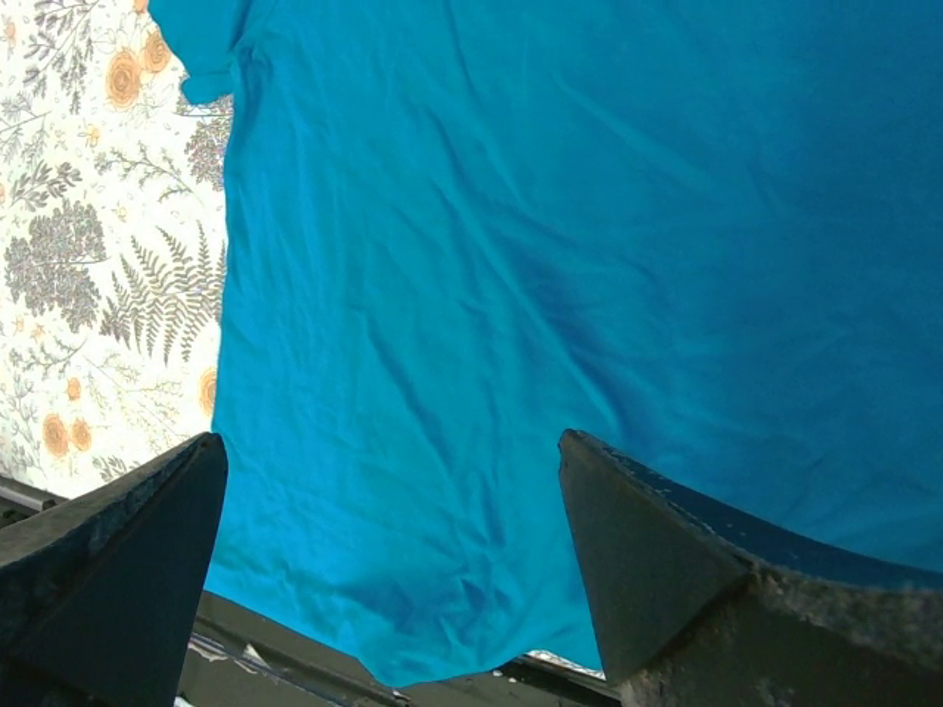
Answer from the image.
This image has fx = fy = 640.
### left or right to line up w/ the fabric @ x=621, y=220? Return JSON.
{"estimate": "right"}

### Along the gripper's forward direction, how far do the fingertips have left to the fabric @ x=621, y=220? (Unit: centimetres) Return JSON.
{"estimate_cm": 14.6}

